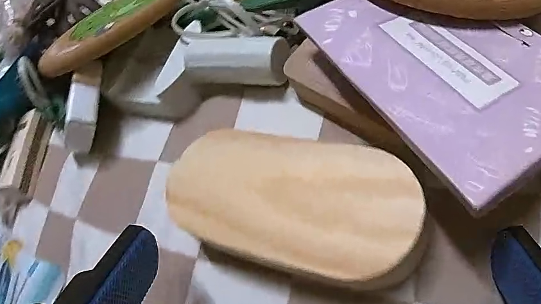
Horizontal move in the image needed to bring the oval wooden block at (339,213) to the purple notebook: right.
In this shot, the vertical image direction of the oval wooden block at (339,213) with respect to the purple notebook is down.
